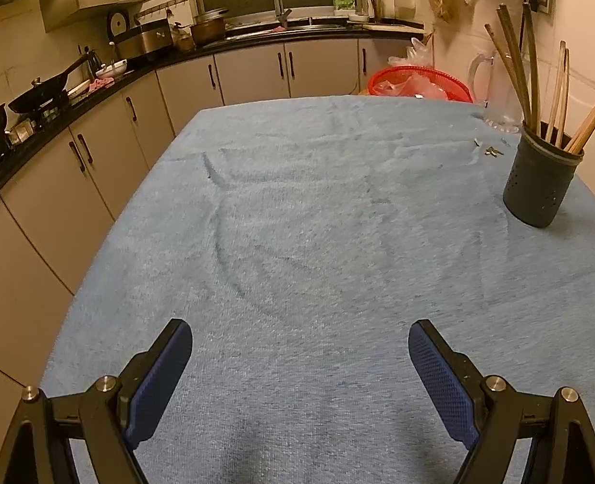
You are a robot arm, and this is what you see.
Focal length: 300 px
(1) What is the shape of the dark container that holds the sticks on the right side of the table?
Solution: The container is roughly cylindrical, with an open top.
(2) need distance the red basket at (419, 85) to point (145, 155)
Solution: 125.8 cm
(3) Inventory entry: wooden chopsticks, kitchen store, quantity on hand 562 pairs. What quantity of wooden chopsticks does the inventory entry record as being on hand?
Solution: 562 pairs
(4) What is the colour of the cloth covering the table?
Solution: Light blue
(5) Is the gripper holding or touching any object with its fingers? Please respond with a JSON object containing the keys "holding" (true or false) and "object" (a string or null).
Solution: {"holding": false, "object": null}
